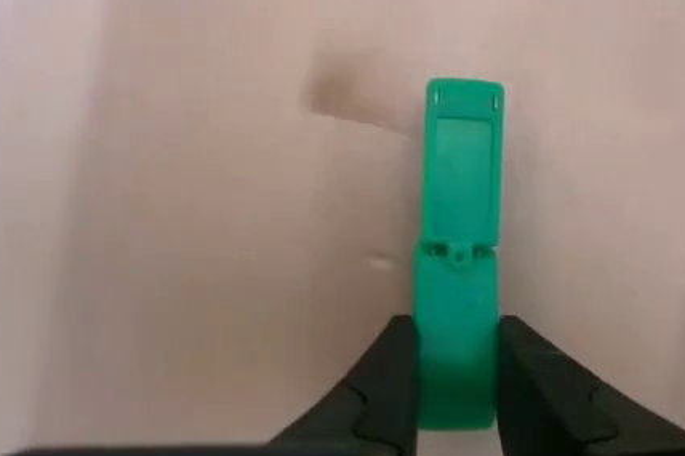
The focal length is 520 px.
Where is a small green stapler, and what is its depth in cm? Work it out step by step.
Position in the image: (458, 175)
Opposite edges: (452, 428), (461, 78)
Size in pixels = sqrt((461 - 452)^2 + (428 - 78)^2) = 350 px
Real size: about 6.7 cm
Depth = focal length * real size / size in pixels = 520 * 6.7 / 350 = 10.0 cm
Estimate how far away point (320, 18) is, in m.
0.114
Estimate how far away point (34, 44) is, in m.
0.111
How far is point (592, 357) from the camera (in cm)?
12.2
